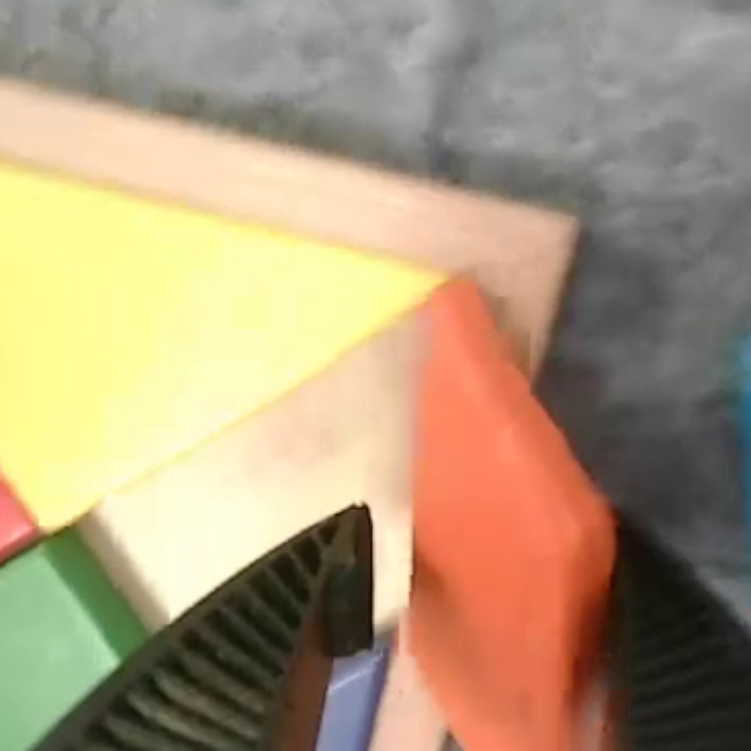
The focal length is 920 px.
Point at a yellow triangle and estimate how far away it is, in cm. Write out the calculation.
Position in the image: (97, 328)
Edge pixels: (31, 508), (111, 191)
Size in the image = √((111 - 31)² + (508 - 191)²) = 327 px
True size ≈ 4.7 cm
Depth = focal length · true size / size in the image = 920 · 4.7 / 327 = 13.2 cm
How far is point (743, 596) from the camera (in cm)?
13.1
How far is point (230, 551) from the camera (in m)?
0.136
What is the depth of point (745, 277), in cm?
12.1
